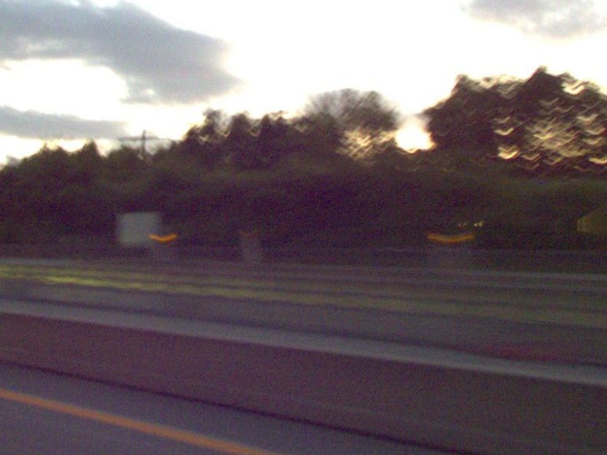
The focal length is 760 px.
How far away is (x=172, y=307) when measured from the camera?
13896 mm

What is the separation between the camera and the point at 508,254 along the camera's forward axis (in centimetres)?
2944

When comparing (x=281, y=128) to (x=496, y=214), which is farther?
(x=281, y=128)

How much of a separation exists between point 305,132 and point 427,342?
5509cm

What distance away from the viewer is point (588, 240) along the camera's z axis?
30.8m

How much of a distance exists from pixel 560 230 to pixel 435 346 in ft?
77.1

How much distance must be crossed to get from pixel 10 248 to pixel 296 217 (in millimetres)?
18408

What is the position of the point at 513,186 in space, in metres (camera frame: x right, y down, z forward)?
(8.78, -1.71, 34.29)

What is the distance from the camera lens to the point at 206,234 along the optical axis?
40208 mm

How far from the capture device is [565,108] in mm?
48369

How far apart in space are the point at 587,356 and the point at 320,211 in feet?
97.5

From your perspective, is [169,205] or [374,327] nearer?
[374,327]

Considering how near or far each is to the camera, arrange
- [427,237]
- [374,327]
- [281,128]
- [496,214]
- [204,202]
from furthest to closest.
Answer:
[281,128] → [204,202] → [427,237] → [496,214] → [374,327]

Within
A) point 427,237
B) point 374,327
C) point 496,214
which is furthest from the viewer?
point 427,237

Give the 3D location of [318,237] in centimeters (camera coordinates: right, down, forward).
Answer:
(62, 43, 3711)

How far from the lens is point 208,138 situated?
66.2m

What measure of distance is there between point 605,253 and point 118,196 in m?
31.0

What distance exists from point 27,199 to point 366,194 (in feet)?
82.4

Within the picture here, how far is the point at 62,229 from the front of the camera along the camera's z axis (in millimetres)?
47479

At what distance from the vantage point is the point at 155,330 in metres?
11.1

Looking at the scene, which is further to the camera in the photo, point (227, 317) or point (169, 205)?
point (169, 205)

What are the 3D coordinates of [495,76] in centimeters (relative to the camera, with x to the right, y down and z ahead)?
(1253, -978, 5313)

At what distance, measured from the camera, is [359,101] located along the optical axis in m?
57.2
